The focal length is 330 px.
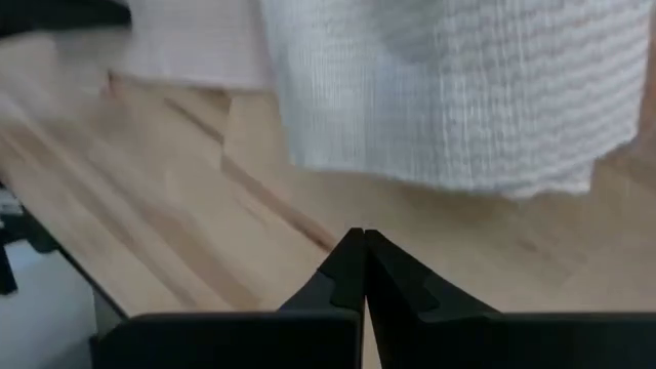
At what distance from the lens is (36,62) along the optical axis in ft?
0.79

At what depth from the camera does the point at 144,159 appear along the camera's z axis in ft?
0.68

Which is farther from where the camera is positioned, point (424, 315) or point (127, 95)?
point (127, 95)

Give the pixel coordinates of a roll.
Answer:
[451, 93]

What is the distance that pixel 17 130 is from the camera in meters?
0.31

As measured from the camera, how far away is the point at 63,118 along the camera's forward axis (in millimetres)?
249

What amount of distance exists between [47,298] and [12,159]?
108.89 inches

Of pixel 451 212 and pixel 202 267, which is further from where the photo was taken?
pixel 202 267

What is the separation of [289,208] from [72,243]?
0.31m

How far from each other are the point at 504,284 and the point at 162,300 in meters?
0.26

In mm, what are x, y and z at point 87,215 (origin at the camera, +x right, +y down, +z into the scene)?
(-218, 26, 289)

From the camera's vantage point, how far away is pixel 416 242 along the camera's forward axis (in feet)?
0.41

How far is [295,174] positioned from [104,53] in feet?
0.48

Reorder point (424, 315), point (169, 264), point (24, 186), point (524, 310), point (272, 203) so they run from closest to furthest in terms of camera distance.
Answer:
point (424, 315)
point (524, 310)
point (272, 203)
point (169, 264)
point (24, 186)

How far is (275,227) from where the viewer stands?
16.3cm

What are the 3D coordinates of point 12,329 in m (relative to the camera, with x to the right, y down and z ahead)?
(-2.164, 0.966, 2.209)

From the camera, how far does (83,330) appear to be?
265.3cm

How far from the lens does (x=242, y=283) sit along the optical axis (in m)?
0.20
